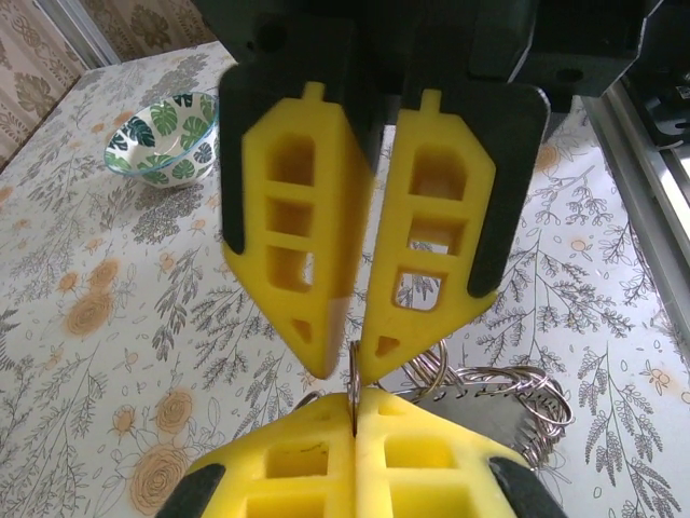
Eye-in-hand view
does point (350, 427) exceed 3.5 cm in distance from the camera yes
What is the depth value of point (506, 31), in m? 0.070 m
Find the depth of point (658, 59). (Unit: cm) 34.1 cm
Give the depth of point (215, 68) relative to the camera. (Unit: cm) 58.6 cm
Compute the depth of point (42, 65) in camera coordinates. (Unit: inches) 25.5 in
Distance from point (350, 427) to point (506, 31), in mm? 73 mm
